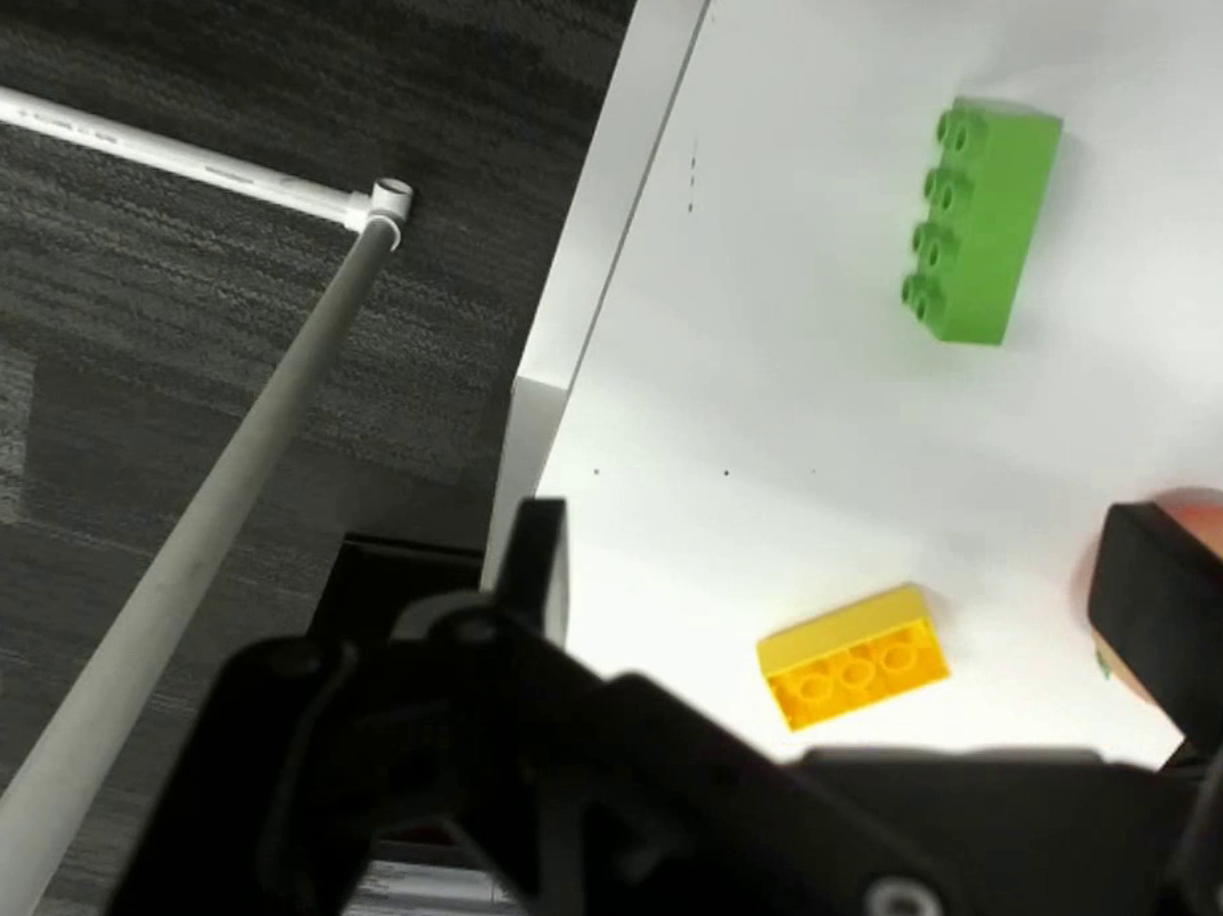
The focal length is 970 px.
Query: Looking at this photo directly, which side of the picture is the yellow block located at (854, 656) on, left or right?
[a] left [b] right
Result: [b]
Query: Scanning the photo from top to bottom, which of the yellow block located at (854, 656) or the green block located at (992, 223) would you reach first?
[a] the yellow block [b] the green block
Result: [b]
